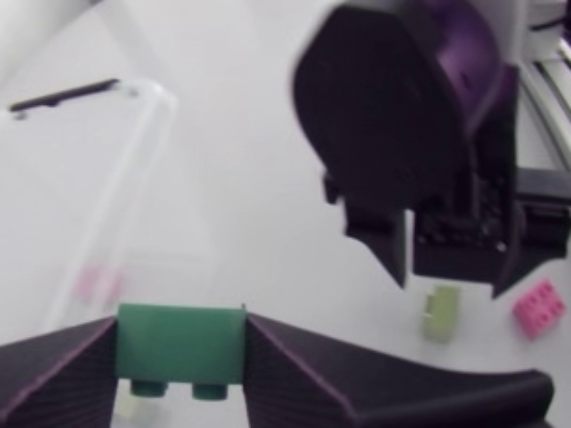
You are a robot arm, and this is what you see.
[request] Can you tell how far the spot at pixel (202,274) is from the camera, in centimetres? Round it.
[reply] around 36cm
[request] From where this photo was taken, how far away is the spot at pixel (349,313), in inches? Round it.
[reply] around 12in
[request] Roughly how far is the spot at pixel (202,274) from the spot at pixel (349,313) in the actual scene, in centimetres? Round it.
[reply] around 13cm
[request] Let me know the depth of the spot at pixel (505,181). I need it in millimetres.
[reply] around 173mm
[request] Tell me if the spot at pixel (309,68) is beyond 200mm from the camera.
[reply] no
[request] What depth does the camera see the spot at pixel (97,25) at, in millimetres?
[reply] around 739mm
